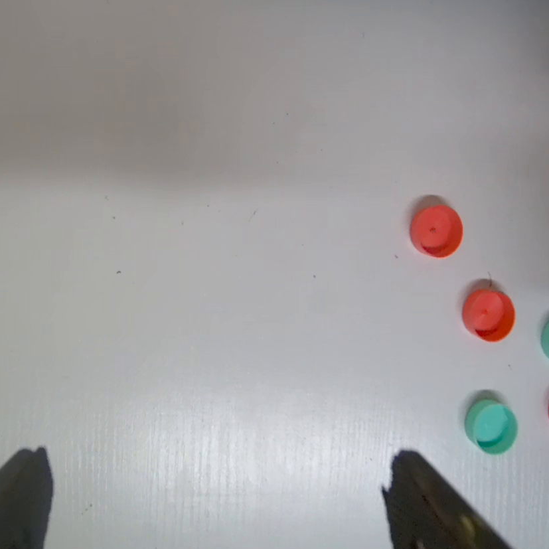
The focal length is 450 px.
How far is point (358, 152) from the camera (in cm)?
23.9
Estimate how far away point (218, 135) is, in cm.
23.0
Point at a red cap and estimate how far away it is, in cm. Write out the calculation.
Position in the image: (435, 224)
Edge pixels: (410, 231), (463, 231)
Size in pixels = 463 - 410 = 53 px
Real size ≈ 2.8 cm
Depth = focal length * real size / size in pixels = 450 * 2.8 / 53 = 23.8 cm
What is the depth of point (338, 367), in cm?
23.9
